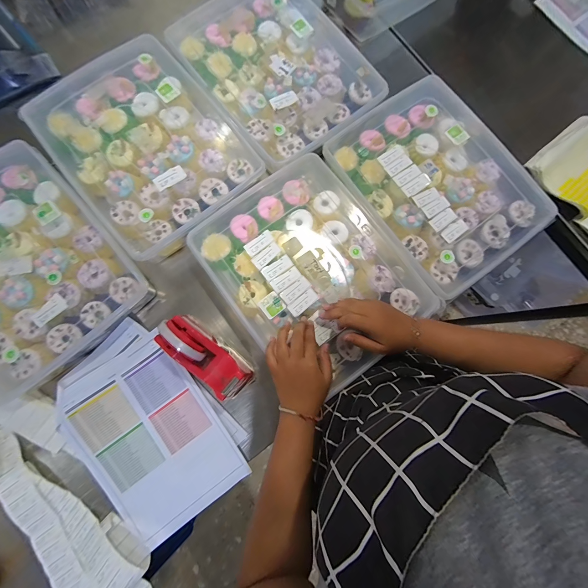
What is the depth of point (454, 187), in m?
0.499
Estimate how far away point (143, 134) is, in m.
0.497
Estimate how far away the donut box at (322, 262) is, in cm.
49.8
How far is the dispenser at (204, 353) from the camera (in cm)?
46.0
